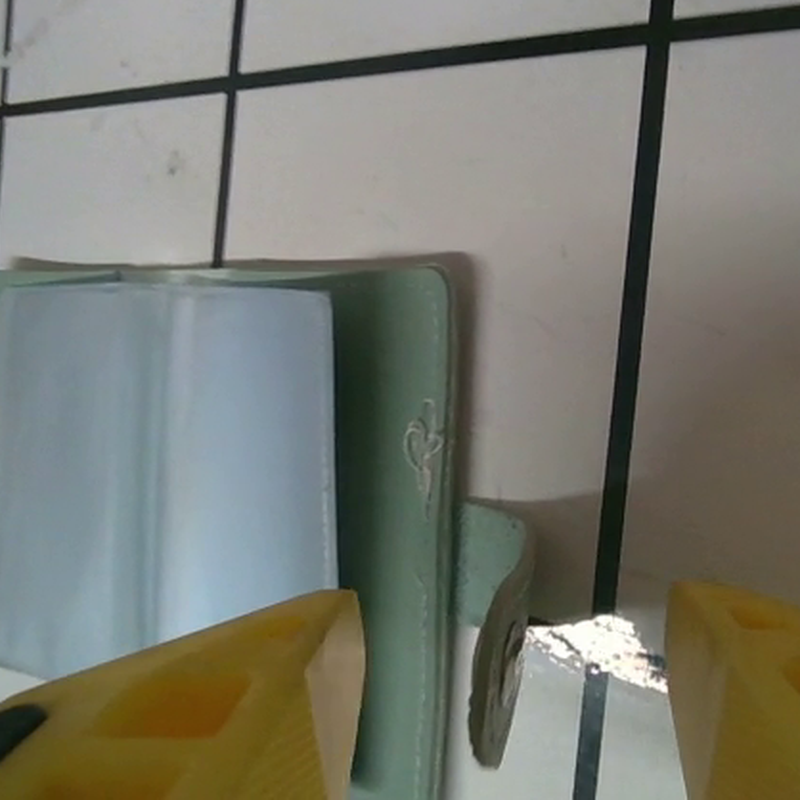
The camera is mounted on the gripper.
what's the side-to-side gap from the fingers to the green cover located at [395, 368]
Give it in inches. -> Best guess: 0.8 in to the left.
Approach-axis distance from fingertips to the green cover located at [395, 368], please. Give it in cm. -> 5.6 cm.
